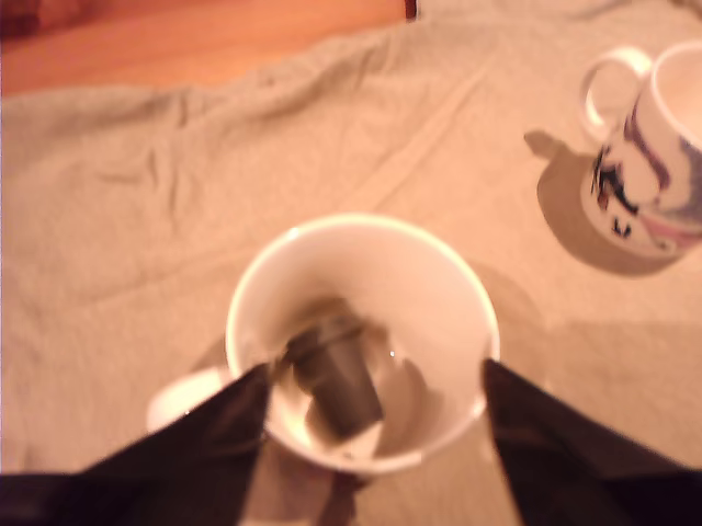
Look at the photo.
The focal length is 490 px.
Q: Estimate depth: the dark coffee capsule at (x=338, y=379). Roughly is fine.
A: Close to 19 centimeters.
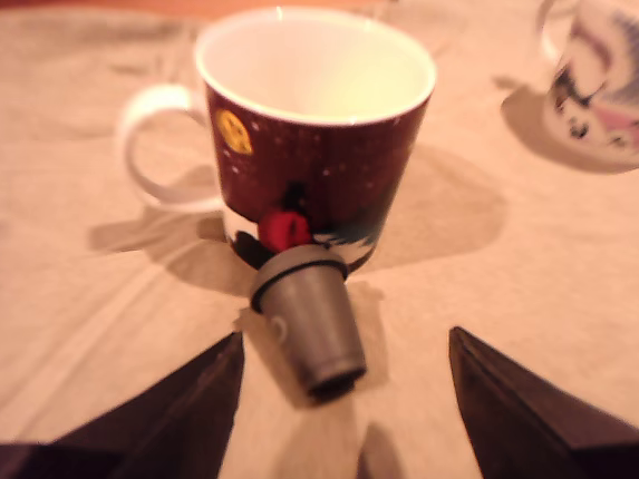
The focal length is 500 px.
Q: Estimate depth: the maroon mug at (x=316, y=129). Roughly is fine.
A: Close to 15 centimeters.
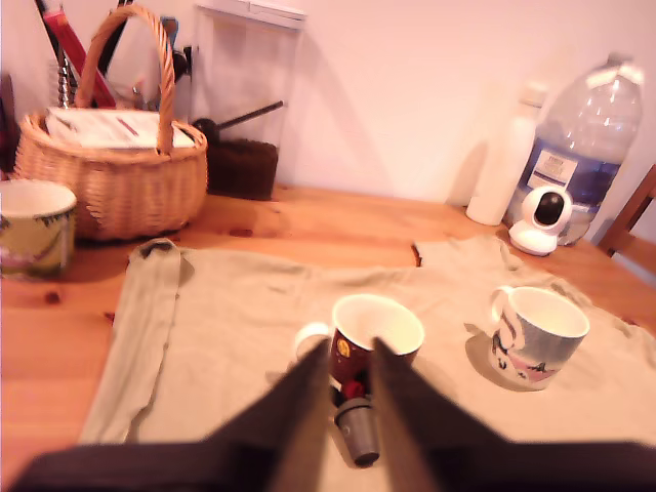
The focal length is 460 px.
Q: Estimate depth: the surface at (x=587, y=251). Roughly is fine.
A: Close to 89 centimeters.
